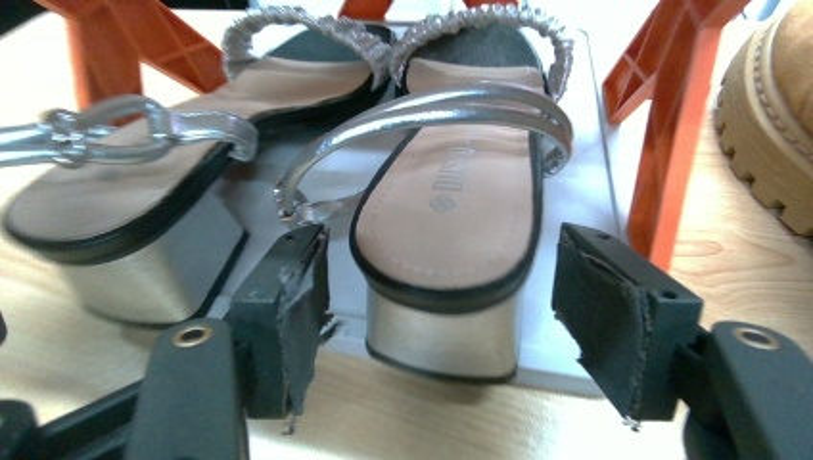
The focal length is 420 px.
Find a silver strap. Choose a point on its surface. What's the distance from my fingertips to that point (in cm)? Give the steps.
Where the fingertips would meet: pixel (438, 253), depth ~ 11.2 cm
Silver strap: pixel (64, 140), depth ~ 11.2 cm
Forward = object depth - fingertip depth = 11.2 - 11.2 = 0.0 cm
Right of the fingertips ~ -10.1 cm
Down from the fingertips ~ -3.1 cm
Distance = sqrt(forward**2 + right**2 + down**2) = sqrt(0.0**2 + (-10.1)**2 + (-3.1)**2) = 10.6 cm
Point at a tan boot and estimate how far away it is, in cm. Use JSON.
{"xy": [764, 114], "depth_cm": 18.7}
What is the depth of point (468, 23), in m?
0.23
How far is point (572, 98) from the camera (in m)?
0.23
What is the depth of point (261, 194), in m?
0.20
